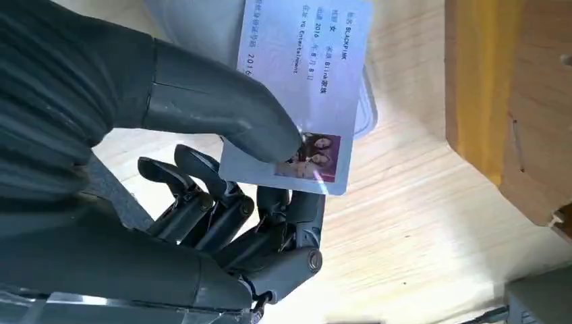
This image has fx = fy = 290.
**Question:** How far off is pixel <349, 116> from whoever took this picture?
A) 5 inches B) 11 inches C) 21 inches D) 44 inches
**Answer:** A) 5 inches

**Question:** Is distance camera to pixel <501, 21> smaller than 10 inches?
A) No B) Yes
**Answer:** B) Yes

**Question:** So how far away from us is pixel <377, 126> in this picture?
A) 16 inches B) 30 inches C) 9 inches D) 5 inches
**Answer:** C) 9 inches

